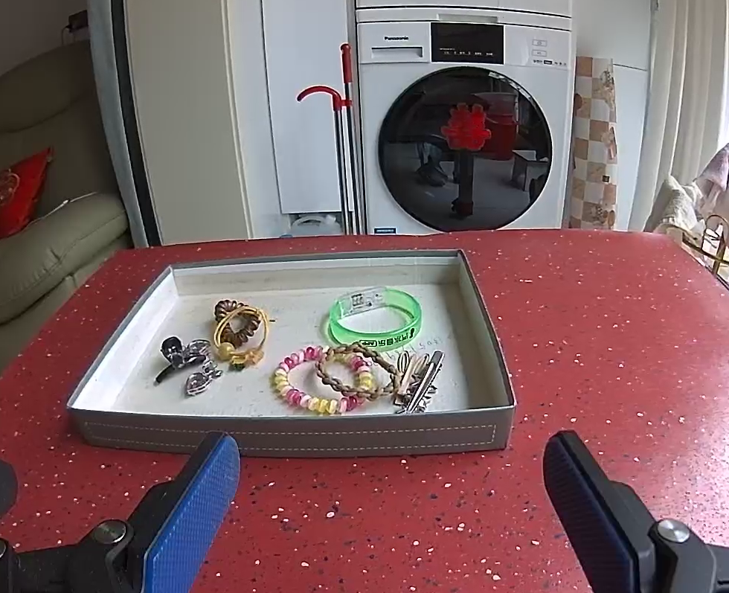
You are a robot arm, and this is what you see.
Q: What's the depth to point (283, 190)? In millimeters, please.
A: 1382 millimeters
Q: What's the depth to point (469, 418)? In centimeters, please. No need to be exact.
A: 24 centimeters
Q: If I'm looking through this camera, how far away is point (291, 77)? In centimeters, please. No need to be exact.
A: 120 centimeters
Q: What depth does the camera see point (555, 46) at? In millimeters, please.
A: 1049 millimeters
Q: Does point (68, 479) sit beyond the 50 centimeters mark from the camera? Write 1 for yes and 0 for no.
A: 0
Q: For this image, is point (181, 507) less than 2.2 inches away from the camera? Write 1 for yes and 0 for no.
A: 0
